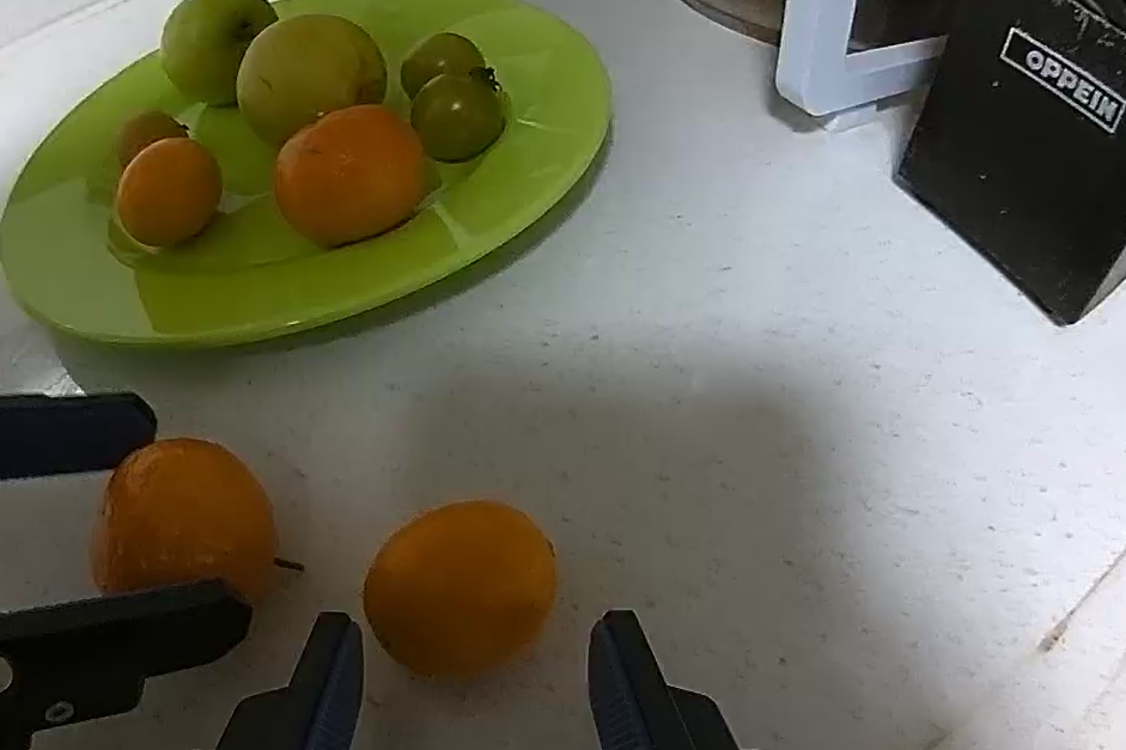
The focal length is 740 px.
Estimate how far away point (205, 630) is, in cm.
11.7
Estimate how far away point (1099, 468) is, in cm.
14.7
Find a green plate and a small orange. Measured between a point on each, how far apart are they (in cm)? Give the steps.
Green plate: pixel (248, 281), depth: about 18.9 cm
Small orange: pixel (461, 590), depth: about 12.2 cm
Gap across the image: about 8.9 cm
Depth gap = 18.9 - 12.2 = 6.7 cm
Straight-line distance = sqrt(gap across the image^2 + depth gap^2) = sqrt(8.9^2 + 6.7^2) = 11.1 cm
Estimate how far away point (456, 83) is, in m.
0.209
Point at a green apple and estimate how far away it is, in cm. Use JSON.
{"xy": [208, 34], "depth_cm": 23.5}
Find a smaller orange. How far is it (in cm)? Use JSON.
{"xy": [168, 184], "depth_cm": 19.7}
